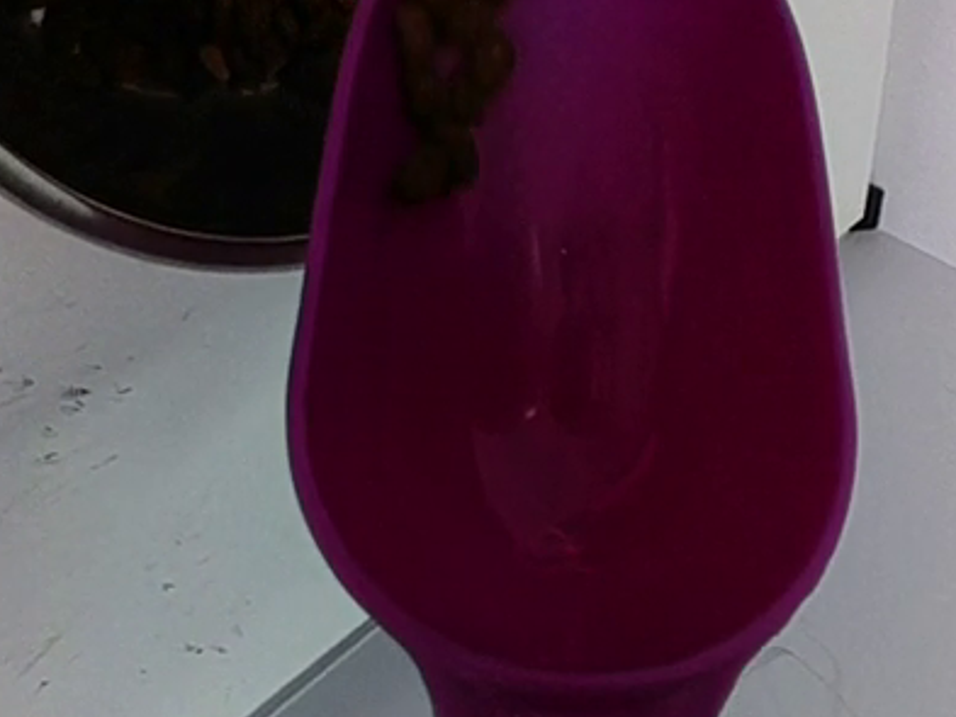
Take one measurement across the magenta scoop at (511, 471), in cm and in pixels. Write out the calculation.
True size ≈ 5.7 cm
Endpoints: (295, 471), (852, 471)
Size in pixels = 852 − 295 = 557 px
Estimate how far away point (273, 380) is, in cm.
22.2
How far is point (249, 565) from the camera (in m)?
0.252
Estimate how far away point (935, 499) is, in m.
0.371
